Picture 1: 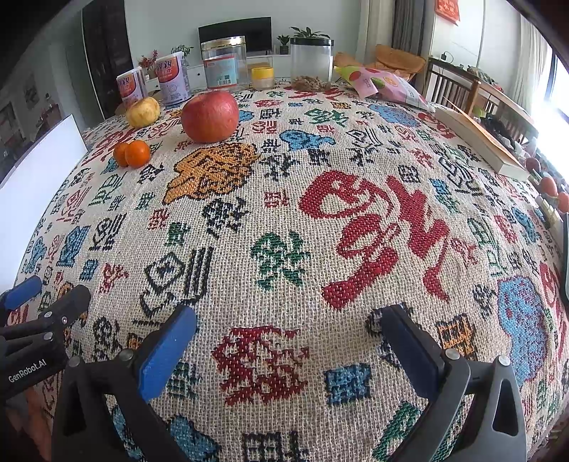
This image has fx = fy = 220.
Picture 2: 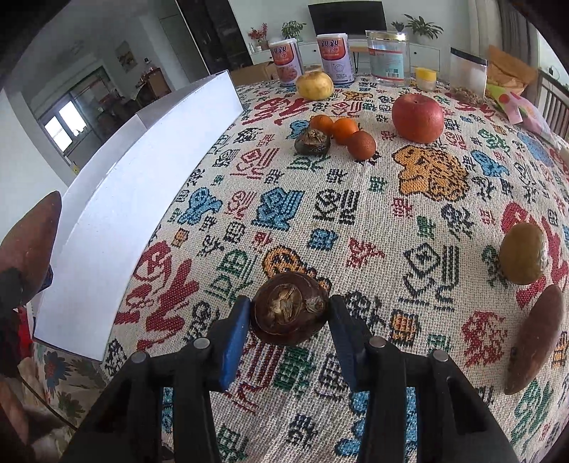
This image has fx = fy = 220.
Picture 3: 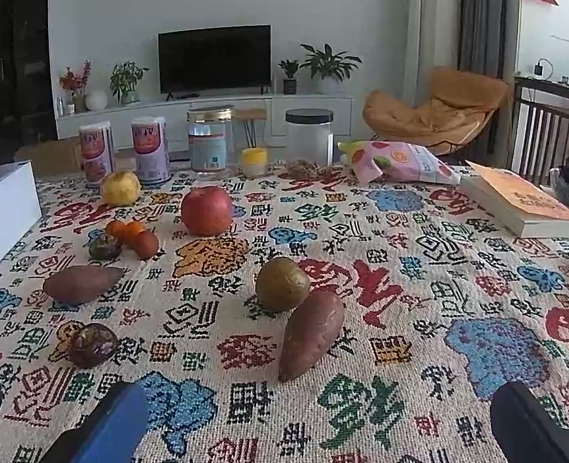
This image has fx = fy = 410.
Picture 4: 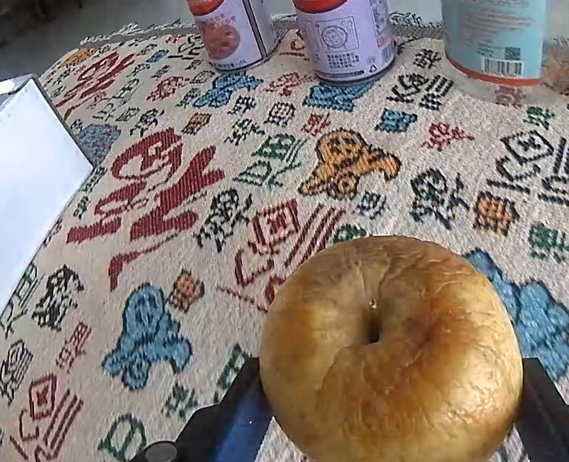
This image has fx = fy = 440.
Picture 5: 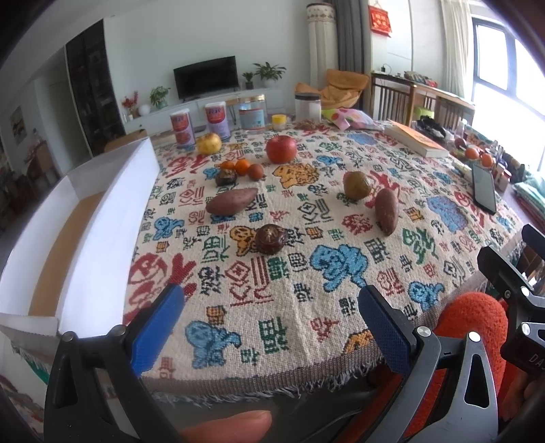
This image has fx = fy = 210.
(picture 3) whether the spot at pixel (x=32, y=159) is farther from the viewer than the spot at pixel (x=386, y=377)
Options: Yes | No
Yes
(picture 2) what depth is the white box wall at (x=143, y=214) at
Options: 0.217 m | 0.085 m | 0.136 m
0.217 m
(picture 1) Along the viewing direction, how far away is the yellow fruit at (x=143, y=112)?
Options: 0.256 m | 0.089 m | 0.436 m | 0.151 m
0.256 m
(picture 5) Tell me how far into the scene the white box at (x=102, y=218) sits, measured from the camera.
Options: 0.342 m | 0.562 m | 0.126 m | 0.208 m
0.208 m
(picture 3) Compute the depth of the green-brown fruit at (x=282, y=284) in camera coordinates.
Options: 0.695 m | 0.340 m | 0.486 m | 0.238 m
0.340 m
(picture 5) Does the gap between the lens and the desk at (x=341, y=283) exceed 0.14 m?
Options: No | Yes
Yes
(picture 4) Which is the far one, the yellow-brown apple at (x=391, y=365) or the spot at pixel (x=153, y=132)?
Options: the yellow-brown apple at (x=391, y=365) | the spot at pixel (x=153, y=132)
the spot at pixel (x=153, y=132)
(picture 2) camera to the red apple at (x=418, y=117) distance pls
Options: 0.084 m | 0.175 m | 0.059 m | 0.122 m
0.175 m
